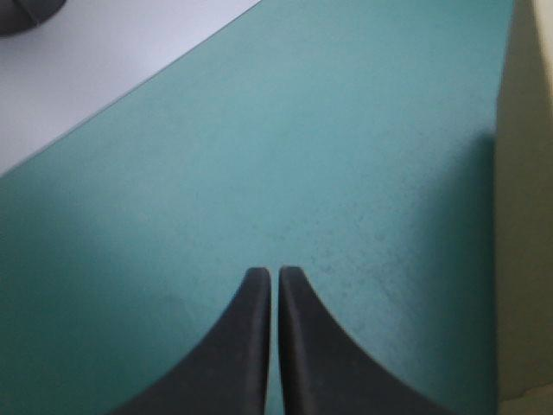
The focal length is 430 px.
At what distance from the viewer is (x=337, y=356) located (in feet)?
0.245

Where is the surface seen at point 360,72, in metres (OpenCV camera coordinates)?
(0.100, -0.130, 0.486)

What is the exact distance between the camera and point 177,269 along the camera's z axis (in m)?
0.387

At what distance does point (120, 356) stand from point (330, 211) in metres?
0.218

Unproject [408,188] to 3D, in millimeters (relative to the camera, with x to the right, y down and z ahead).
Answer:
(127, 2, 402)

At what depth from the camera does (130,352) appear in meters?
0.354

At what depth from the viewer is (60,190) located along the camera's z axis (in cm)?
45.2

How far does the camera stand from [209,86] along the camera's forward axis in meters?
0.508

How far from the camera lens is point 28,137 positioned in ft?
1.648

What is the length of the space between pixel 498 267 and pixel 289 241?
17.0 cm

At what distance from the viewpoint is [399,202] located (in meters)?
0.395

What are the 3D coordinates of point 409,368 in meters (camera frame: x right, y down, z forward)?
(0.103, 0.137, 0.324)

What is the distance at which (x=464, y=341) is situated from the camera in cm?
32.9

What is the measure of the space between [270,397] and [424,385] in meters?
0.114

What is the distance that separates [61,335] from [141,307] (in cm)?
6.9

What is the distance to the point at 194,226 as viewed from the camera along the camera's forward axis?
0.409m

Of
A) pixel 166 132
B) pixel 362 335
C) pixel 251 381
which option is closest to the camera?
pixel 251 381

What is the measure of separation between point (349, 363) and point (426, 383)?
0.289 m

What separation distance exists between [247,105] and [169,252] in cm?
18.7

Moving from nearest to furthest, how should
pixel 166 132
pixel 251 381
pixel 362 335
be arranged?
pixel 251 381
pixel 362 335
pixel 166 132

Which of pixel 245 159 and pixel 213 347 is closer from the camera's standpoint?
pixel 213 347

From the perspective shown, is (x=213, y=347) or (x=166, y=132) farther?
(x=166, y=132)
